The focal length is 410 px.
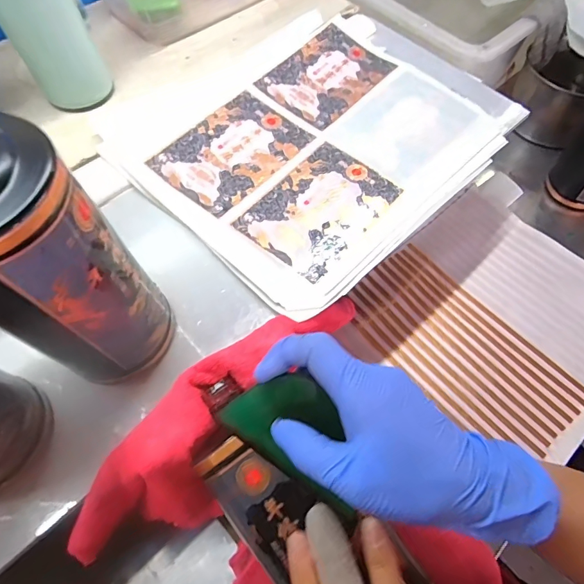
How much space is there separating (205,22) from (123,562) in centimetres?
56.1

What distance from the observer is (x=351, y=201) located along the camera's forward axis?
0.371 meters

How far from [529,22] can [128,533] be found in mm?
703

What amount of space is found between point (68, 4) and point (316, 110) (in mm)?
227

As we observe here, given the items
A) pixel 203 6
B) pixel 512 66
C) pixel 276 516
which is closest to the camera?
pixel 276 516

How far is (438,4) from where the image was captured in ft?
2.436

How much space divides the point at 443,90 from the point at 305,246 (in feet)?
0.833

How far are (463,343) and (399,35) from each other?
0.379 m

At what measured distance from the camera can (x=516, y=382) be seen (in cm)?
40.6

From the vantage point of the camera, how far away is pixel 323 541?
8.40 inches

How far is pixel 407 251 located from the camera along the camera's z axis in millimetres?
488

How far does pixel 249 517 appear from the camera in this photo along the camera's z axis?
246 mm

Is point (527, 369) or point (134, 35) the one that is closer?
point (527, 369)

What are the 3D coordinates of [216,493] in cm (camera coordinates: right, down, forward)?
(-4.5, 12.4, 25.9)

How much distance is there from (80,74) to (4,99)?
8.1 centimetres

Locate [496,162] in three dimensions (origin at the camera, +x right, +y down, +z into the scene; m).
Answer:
(0.299, -0.188, 0.575)

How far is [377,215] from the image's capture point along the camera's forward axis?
363 mm

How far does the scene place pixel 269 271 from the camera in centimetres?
34.1

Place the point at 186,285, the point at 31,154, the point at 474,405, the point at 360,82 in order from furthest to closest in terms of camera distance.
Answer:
1. the point at 360,82
2. the point at 474,405
3. the point at 186,285
4. the point at 31,154

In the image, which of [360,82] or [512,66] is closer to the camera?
[360,82]

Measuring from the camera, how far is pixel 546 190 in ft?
1.734

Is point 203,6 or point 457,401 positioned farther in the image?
point 203,6

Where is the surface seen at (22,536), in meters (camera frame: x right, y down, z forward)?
(-0.172, 0.159, 0.285)
